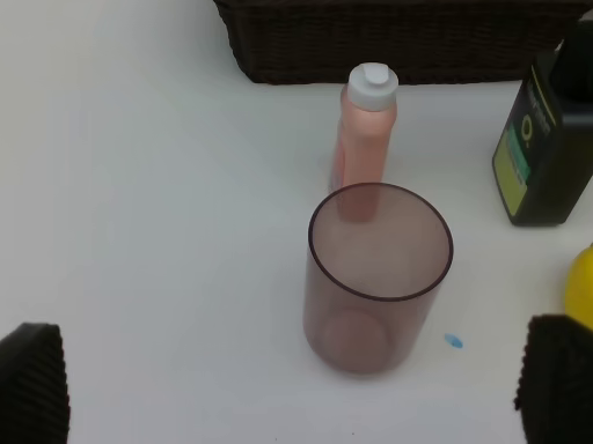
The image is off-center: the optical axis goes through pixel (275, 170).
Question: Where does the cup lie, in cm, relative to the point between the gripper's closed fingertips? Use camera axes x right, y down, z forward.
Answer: (5.1, 2.6, 25.1)

